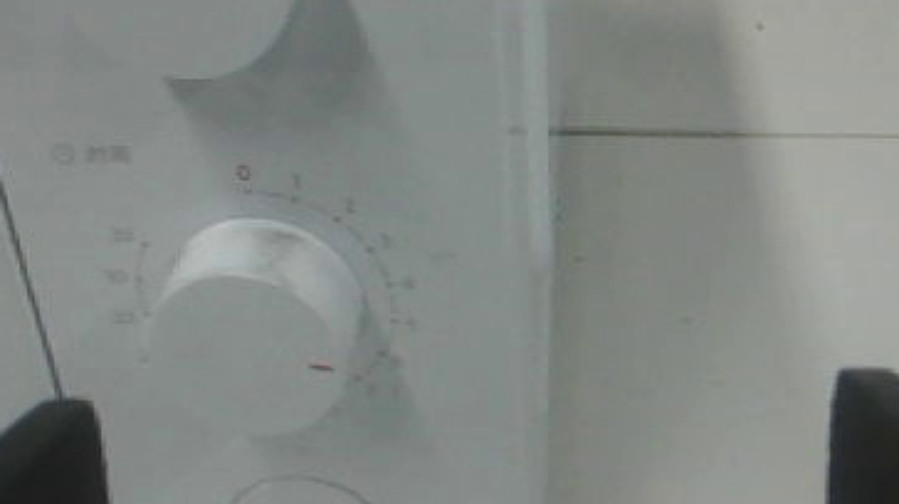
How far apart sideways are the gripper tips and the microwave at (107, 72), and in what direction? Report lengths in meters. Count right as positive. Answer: -0.055
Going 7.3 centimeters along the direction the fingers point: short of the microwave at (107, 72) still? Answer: Yes.
